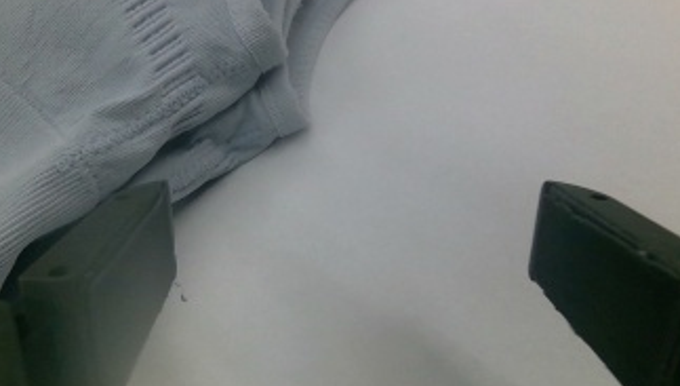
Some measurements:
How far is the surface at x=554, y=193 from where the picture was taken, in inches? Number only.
3.8

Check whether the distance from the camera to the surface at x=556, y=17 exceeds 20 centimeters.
Yes

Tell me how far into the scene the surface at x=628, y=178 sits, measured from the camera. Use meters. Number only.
0.180

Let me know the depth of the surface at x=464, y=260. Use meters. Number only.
0.161

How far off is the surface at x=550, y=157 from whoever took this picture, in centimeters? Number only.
18.8

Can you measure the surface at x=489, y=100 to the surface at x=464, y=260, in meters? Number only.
0.085

